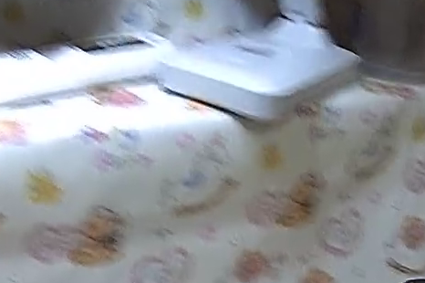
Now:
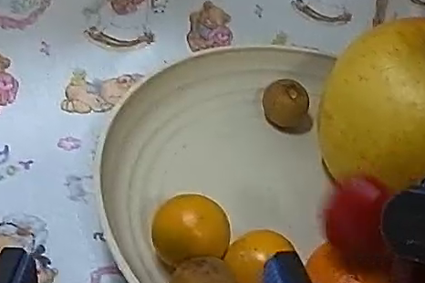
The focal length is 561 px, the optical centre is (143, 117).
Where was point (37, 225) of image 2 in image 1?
out of view
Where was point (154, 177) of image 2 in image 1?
out of view
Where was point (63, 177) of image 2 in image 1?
out of view
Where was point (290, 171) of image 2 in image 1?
out of view
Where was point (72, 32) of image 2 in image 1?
out of view
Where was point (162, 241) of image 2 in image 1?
out of view
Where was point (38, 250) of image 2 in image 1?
out of view
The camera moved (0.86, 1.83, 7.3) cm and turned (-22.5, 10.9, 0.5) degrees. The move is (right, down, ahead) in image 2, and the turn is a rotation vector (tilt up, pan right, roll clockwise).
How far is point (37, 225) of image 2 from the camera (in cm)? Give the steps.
Same point in image 1: out of view, so can't triangulate
Depth ≈ 21.9 cm
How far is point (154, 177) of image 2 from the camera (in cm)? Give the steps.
Same point in image 1: out of view, so can't triangulate
Depth ≈ 23.9 cm
